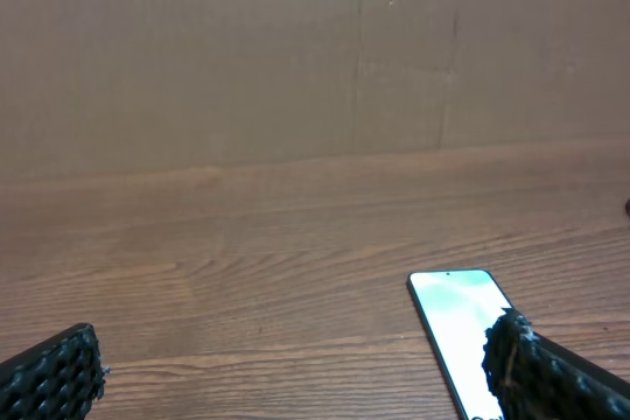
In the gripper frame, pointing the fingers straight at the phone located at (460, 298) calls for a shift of 15.1cm to the right and 13.6cm down.
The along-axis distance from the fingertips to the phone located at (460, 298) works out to 18.6cm.
